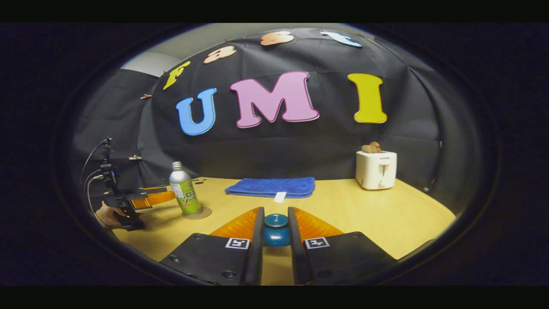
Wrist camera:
As for the teacup lid at [275, 230] and the spot at [229, 128], the farther away is the spot at [229, 128].
The scene depth at the spot at [205, 176] is 766 mm.
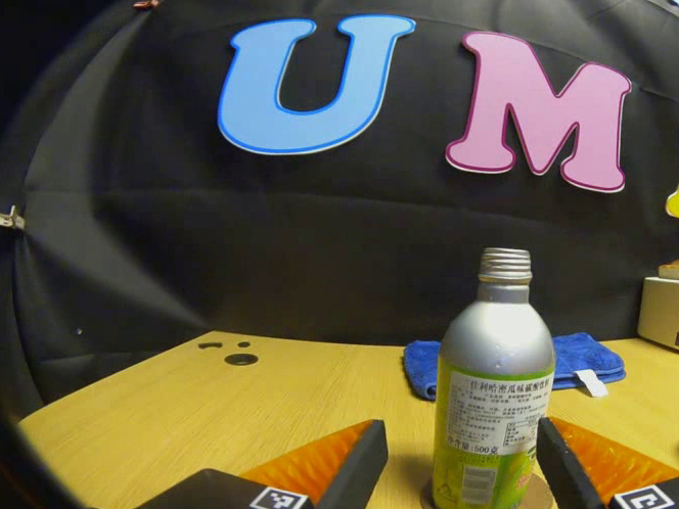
As for the spot at [403, 56] and the spot at [197, 274], the farther away is the spot at [197, 274].
The scene depth at the spot at [324, 495] is 80 mm.
